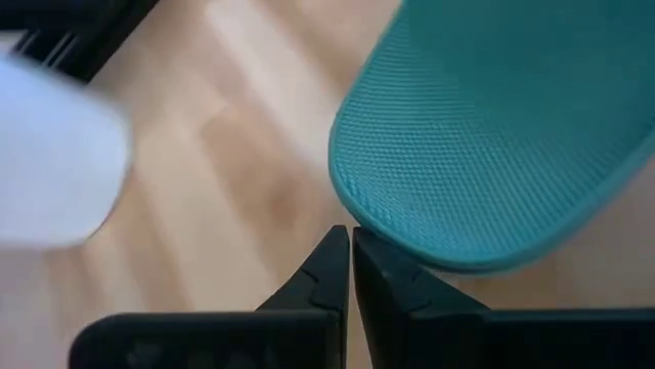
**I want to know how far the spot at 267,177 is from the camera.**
about 6.1 in

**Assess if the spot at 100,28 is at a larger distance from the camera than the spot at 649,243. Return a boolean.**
true

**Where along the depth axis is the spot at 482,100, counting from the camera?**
about 4.8 in

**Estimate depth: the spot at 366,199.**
about 4.6 in

